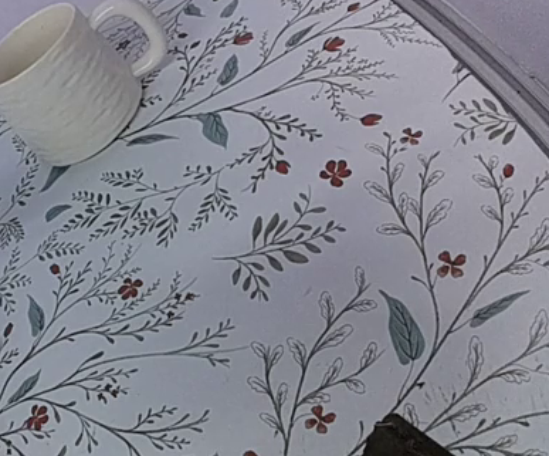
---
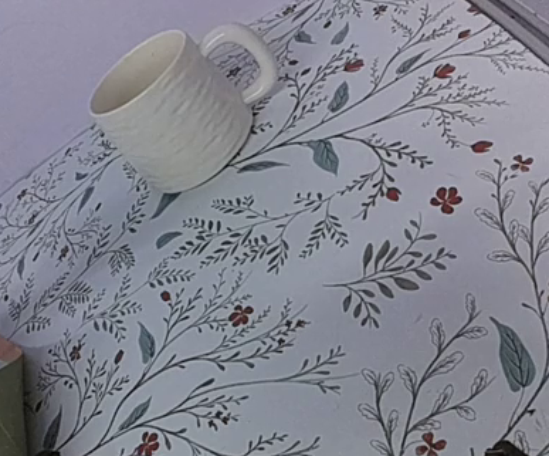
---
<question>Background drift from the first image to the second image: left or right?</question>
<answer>right</answer>
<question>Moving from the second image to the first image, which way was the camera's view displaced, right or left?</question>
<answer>right</answer>
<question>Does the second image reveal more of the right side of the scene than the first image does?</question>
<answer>no</answer>
